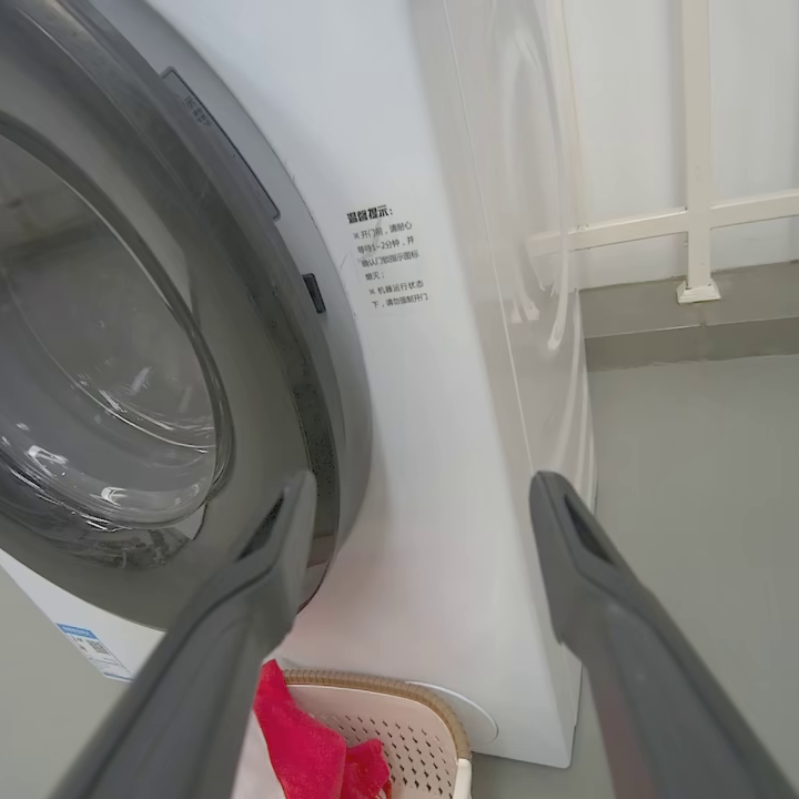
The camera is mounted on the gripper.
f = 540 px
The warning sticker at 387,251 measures 3.2 centimetres across.
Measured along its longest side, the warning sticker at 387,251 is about 4.7 centimetres.
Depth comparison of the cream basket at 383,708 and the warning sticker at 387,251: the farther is the cream basket.
